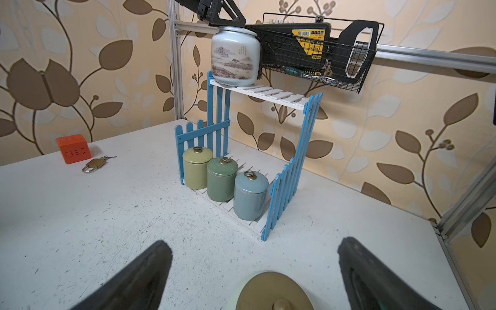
Please report the left/right offset of the yellow-green canister near [197, 156] from the gripper. Give it in inches.
5.8 in to the left
Compute the lateral displacement of the grey-blue canister near [250, 182] from the center of the fingertips. Give it in inches.
0.2 in to the left
Side of the green canister near [221, 167] with respect to the end effector: left or right?
Left
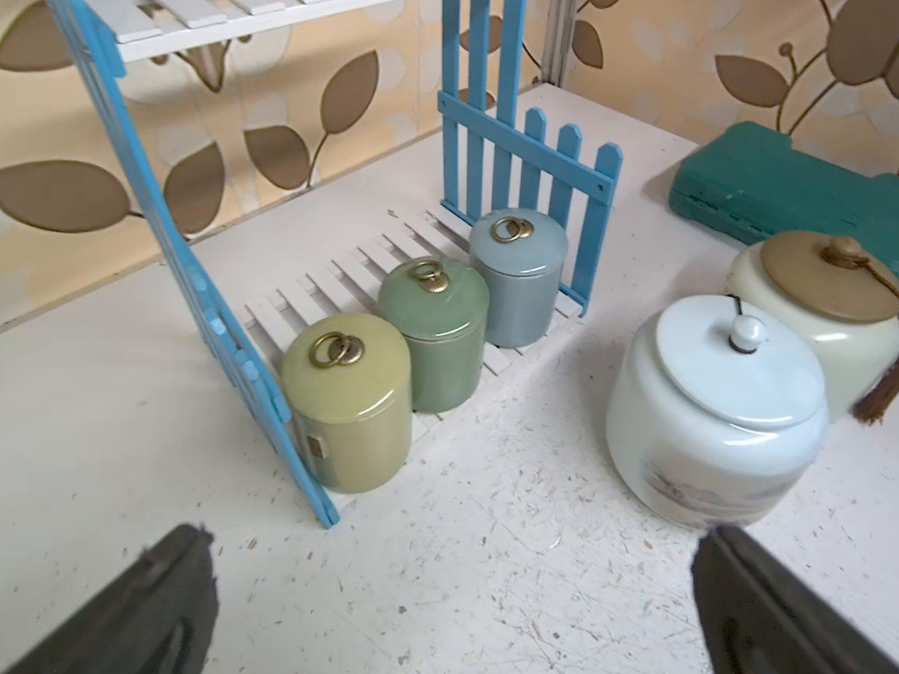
Please report the left/right offset of the gold lid near [804, 259] from the gripper. Give it in inches.
10.4 in to the right
